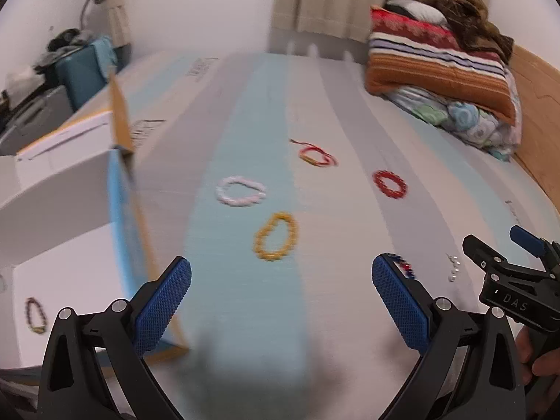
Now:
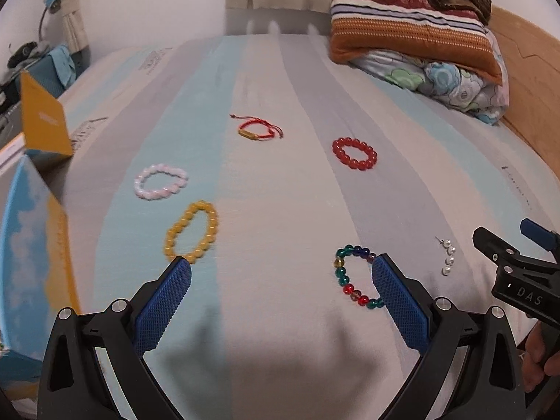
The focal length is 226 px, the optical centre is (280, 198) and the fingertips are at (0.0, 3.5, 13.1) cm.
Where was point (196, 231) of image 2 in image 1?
[279, 235]
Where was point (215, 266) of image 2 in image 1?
[299, 264]
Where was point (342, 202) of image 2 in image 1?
[382, 222]
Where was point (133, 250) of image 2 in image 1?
[225, 247]
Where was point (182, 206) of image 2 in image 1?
[265, 214]
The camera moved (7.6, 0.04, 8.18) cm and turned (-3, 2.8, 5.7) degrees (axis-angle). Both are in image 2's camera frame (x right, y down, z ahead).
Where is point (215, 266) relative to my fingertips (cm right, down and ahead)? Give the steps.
Match in image 1: (299, 264)
Lens distortion: small
With the camera's turn undone = (299, 264) rotated by (3, -2.8, -5.7) degrees = (294, 250)
Shift in x = 294 − 215 = 79 px
Pixels from centre = 294 − 280 = 14 px
Depth = (focal length × move right − pixels from centre × move ahead) ÷ shift = (226 × 7.6 − 14 × 8.18) ÷ 79 = (1717.6 − 114.52) ÷ 79 = 1603.08 ÷ 79 = 20.3 cm
Right of the camera ≈ -6.3 cm
Down from the camera ≈ 6.6 cm
Offset = (right, down, depth) − fingertips = (-6.3, 6.6, 20.3) − (0.0, 3.5, 13.1) = (-6.3, 3.1, 7.2) cm
Would closing now pinch that exact spot? no
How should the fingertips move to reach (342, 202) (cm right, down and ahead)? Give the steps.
Match in image 1: (382, 222)
Lens distortion: too large to triangulate
Depth by eye ≈ 26.1 cm
Right of the camera ≈ 7.3 cm
Down from the camera ≈ 0.6 cm
Offset = (right, down, depth) − fingertips = (7.3, 0.6, 26.1) − (0.0, 3.5, 13.1) = (7.3, -2.9, 13.0) cm
Would closing now pinch that exact spot? no
